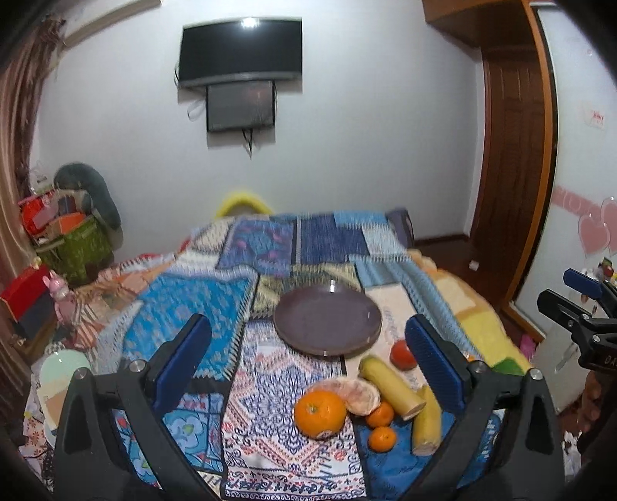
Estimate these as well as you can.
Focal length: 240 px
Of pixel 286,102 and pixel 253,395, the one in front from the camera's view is pixel 253,395.
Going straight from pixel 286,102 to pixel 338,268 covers 1.131 m.
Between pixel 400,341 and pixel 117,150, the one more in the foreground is pixel 400,341.
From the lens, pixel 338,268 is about 0.599 m away.
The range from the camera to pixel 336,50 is 1.115 m.
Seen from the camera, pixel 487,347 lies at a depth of 0.327 m.
